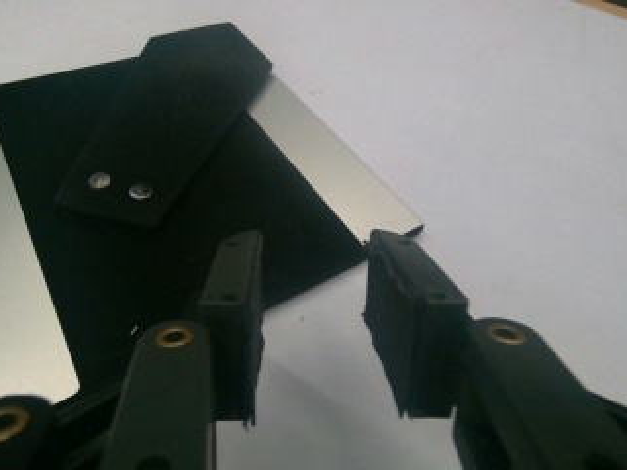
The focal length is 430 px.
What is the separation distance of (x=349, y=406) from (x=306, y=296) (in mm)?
39

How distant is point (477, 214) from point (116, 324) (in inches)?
5.91

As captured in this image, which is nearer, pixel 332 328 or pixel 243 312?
pixel 243 312

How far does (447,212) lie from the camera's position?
0.615 feet

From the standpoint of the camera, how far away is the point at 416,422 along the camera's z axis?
0.131m

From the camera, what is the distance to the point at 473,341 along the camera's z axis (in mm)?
68

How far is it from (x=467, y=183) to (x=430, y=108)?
0.054 metres

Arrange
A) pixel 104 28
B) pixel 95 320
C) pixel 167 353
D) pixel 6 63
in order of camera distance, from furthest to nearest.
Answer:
1. pixel 104 28
2. pixel 6 63
3. pixel 95 320
4. pixel 167 353

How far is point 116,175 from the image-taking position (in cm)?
16.3

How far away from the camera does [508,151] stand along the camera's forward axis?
22.0 centimetres

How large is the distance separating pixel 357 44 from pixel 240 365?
239 mm

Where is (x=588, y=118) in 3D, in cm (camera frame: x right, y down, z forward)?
(15.4, -6.6, 25.1)

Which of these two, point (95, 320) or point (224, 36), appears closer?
point (95, 320)

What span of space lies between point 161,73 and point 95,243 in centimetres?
10.3

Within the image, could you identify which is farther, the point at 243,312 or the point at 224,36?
the point at 224,36

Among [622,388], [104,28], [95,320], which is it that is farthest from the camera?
[104,28]

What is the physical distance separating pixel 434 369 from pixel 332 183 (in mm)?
121

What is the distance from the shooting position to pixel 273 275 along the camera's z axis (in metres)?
0.151

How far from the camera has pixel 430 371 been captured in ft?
0.240

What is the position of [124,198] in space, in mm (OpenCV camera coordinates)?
(-72, -14, 158)

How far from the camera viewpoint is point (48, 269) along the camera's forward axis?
0.452 ft

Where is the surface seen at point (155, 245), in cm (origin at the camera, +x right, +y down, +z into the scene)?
(-5.7, 0.4, 15.1)

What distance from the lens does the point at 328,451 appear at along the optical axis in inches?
4.78
